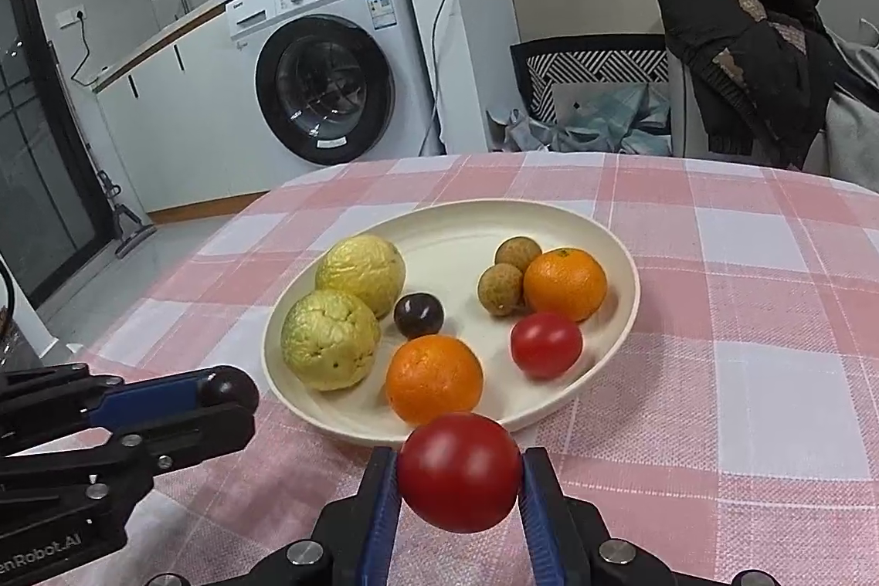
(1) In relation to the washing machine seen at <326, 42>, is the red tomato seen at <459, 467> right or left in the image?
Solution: right
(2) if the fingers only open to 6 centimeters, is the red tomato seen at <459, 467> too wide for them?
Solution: no
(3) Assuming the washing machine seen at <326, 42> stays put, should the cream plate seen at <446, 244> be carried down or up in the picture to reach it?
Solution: up
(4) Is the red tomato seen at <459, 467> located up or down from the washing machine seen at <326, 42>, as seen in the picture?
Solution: down
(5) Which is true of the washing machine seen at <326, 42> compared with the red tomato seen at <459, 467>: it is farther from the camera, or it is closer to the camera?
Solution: farther
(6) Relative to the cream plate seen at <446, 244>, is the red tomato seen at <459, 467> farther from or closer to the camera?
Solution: closer
